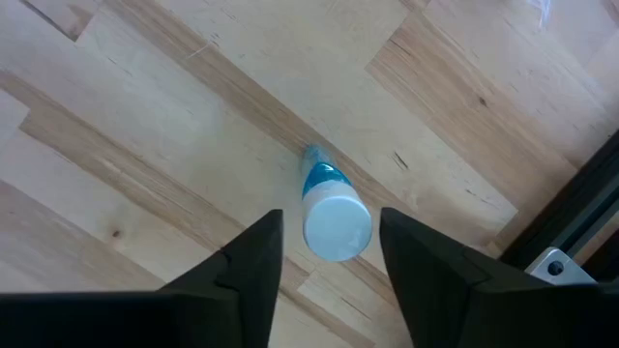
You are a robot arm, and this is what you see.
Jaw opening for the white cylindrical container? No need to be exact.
2 centimetres
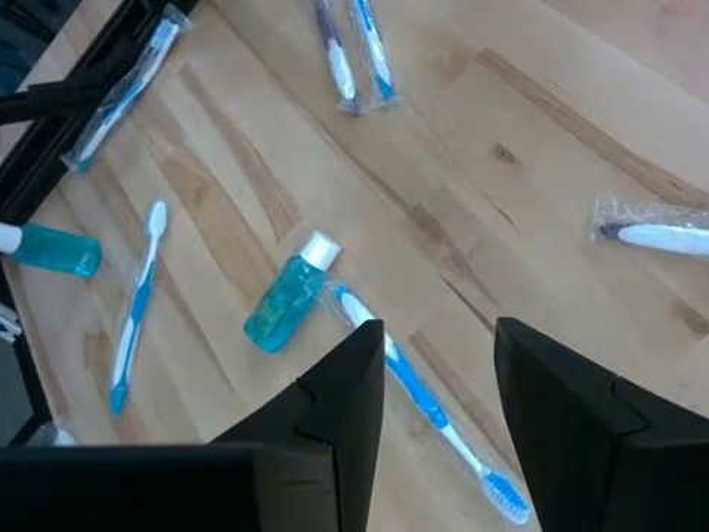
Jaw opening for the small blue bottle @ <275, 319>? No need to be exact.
3 centimetres
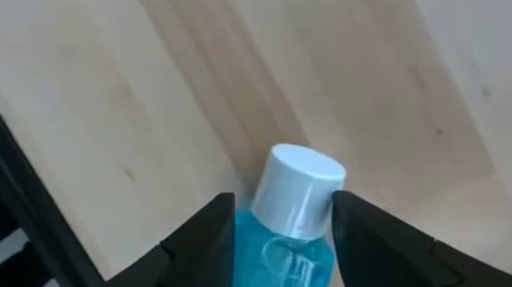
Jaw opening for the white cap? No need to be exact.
2 centimetres
